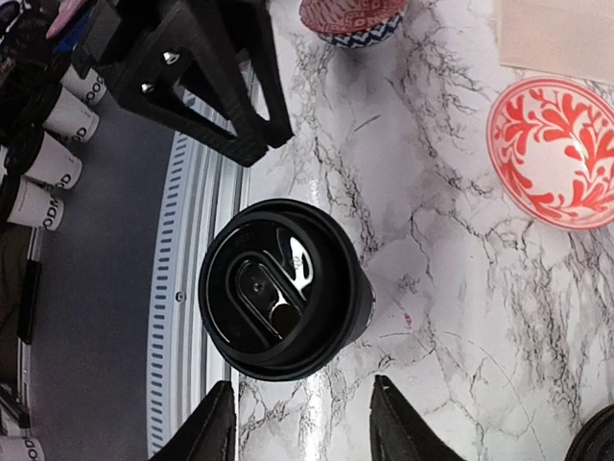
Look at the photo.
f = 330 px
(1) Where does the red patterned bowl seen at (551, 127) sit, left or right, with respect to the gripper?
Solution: Right.
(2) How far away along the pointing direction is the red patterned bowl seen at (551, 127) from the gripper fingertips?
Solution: 15.0 cm.
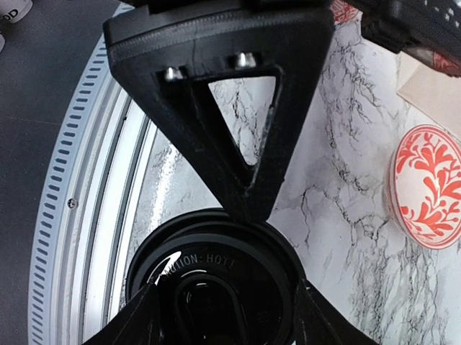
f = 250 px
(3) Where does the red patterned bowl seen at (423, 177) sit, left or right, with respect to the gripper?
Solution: Right.
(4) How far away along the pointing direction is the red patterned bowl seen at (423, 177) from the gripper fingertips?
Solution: 12.0 cm.
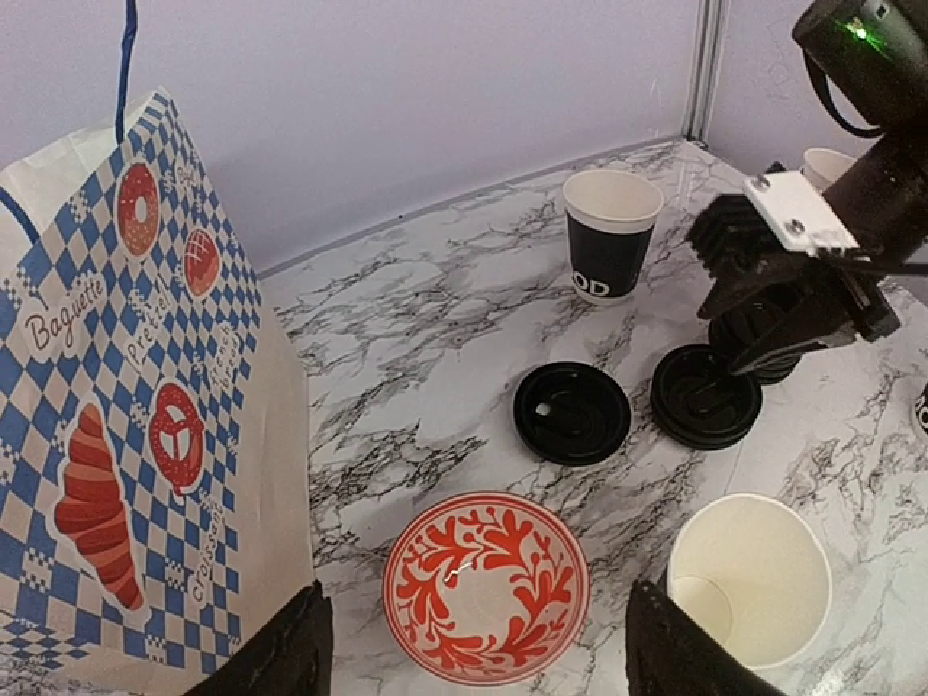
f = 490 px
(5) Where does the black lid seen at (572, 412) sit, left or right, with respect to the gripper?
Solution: Right.
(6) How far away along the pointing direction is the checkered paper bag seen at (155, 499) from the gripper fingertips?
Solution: 6.7 cm.
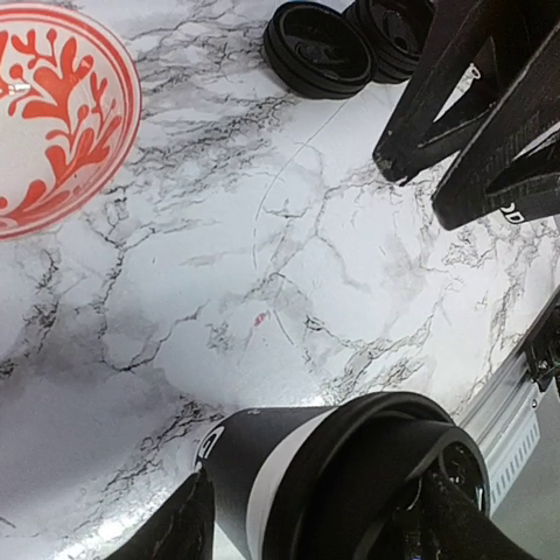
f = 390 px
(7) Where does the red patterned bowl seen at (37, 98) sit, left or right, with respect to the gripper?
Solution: Left.
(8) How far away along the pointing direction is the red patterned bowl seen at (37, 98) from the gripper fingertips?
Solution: 11.1 cm.
